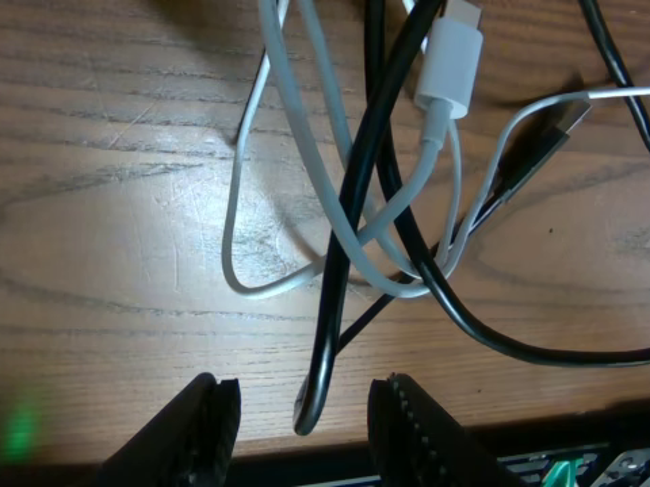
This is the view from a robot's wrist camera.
Of the surface at (x=84, y=57) and the surface at (x=471, y=305), the more remote from the camera is the surface at (x=471, y=305).
Measured from the camera, the closer of the surface at (x=169, y=79) and the surface at (x=496, y=444) is the surface at (x=169, y=79).
The distance from the surface at (x=84, y=57) to the surface at (x=150, y=225) is 2.4 inches.
The estimated depth of the surface at (x=150, y=225) from the camera is 6.4 inches.
The surface at (x=496, y=444) and the surface at (x=153, y=398) sit about 9.1 inches from each other.
